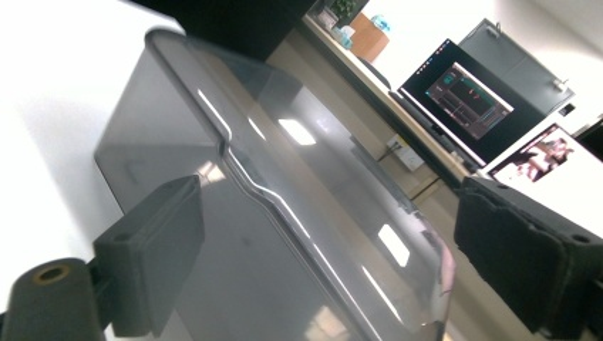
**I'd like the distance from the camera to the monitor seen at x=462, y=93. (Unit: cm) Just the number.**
156.8

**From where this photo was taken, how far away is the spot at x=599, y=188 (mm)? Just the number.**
1305

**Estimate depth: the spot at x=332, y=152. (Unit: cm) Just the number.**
23.1

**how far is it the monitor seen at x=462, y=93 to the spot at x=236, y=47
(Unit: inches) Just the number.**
44.8

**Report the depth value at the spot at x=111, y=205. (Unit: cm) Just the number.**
20.0

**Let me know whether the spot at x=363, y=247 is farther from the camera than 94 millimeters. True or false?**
True.

